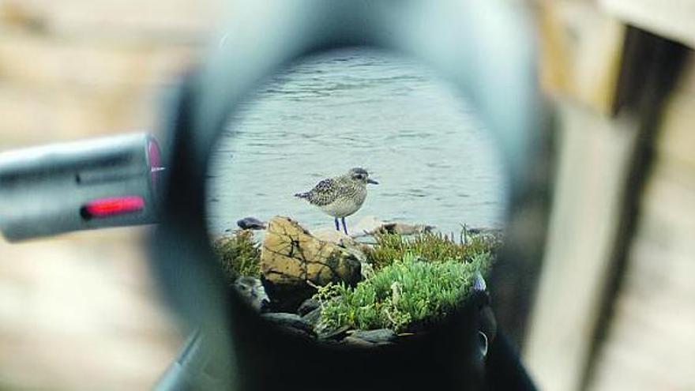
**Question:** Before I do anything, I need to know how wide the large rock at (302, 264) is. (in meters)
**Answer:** Approx. 0.31 m

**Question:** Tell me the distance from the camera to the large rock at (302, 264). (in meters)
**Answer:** Approx. 4.76 m

